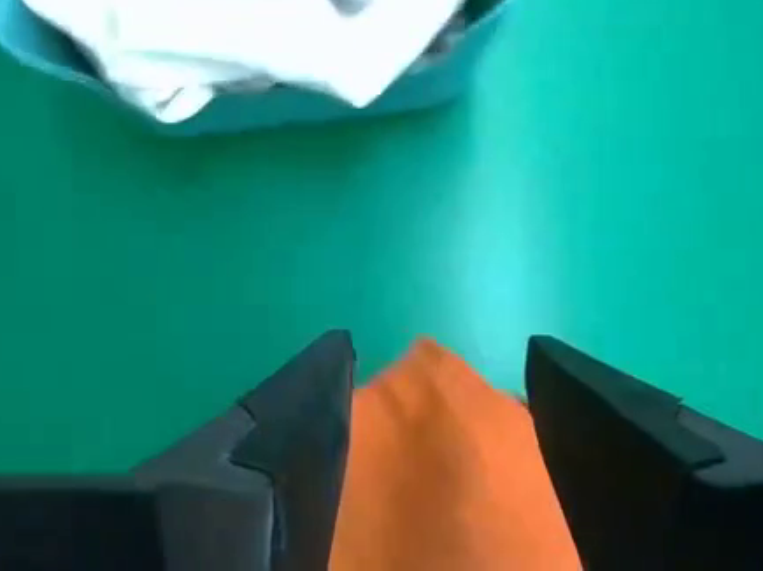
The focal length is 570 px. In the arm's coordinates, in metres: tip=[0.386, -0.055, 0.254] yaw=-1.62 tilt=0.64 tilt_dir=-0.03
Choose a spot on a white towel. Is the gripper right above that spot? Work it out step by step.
White towel: at (195, 16)
Spot straight below the gripper: (413, 406)
Gap right in the picture ≈ -0.112 m
Gap up in the picture ≈ 0.188 m
Picture right, in the arm's axes = (cos(yaw), sin(yaw)) = (cos(-1.62), sin(-1.62)) = (-0.049, -0.999)
Picture up, in the arm's axes = (-sin(yaw), cos(yaw)) = (0.999, -0.049)
Move = gap right × picture right + gap up × picture up = -0.112 × (-0.049, -0.999) + 0.188 × (0.999, -0.049) = (0.193, 0.103) m
Target = tip + move = (0.386, -0.055) + (0.193, 0.103) = (0.579, 0.048) m
Length of the move = √(0.193² + 0.103²) = 0.219 m
Lined up (within 0.02 m)? 0.219 ≥ 0.02, so no
